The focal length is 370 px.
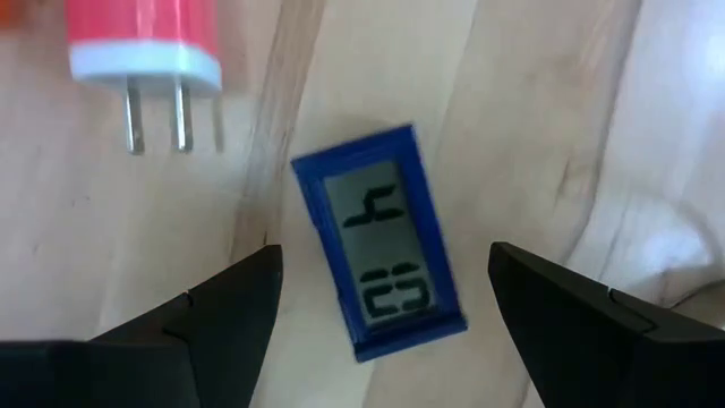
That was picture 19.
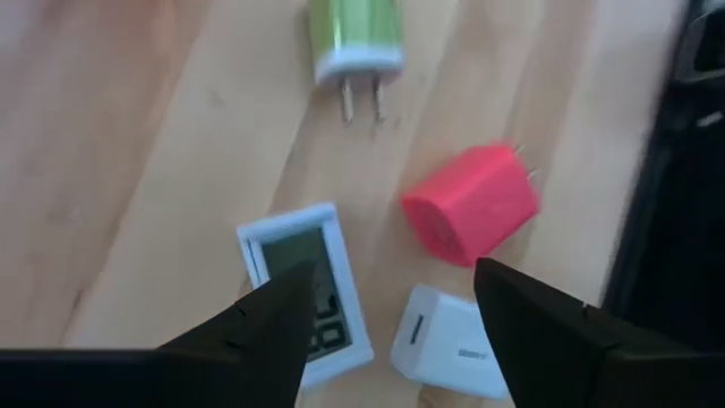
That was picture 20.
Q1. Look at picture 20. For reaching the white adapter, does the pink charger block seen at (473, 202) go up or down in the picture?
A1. down

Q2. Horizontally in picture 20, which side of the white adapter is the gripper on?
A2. left

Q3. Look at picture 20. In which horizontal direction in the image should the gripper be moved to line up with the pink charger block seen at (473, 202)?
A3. right

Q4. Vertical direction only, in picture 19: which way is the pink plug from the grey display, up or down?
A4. up

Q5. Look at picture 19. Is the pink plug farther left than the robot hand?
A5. yes

